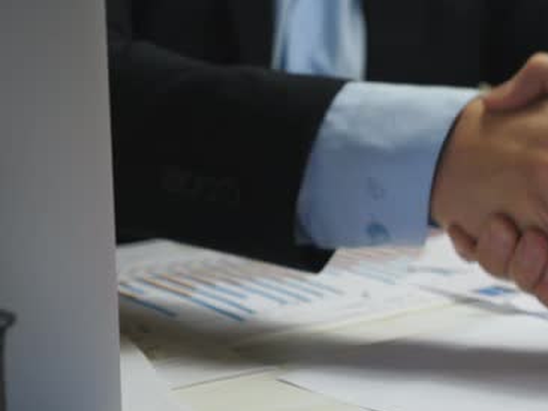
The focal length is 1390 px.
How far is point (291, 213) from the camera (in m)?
0.665
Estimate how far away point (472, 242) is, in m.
0.702
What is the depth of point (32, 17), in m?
0.443
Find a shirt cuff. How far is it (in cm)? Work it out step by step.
Pixel: (376, 165)
Endpoints: (321, 246), (428, 87)
Apparent span = sqrt((428 - 321)^2 + (246 - 87)^2) = 192 px
Real span: about 9.5 cm
Distance = focal length * real span / apparent span = 1390 * 9.5 / 192 = 68.8 cm
